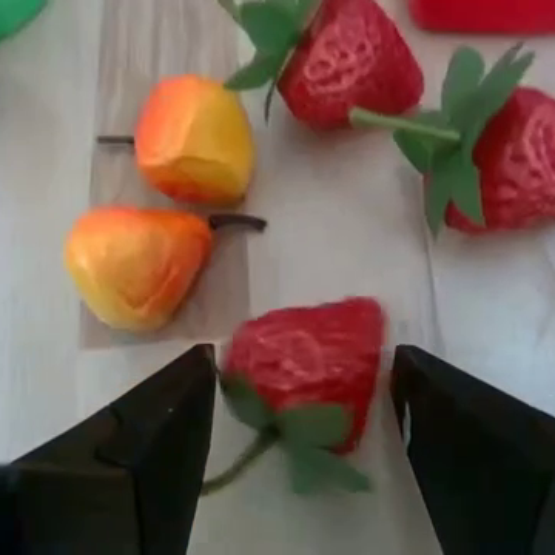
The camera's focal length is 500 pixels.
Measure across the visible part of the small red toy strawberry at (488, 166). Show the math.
True span ≈ 3.4 cm
Opposite edges: (443, 88), (523, 227)
Span in the image = sqrt((523 - 443)^2 + (227 - 88)^2) = 160 px
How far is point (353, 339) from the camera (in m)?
0.102
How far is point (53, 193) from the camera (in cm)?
14.8
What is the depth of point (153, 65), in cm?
15.4
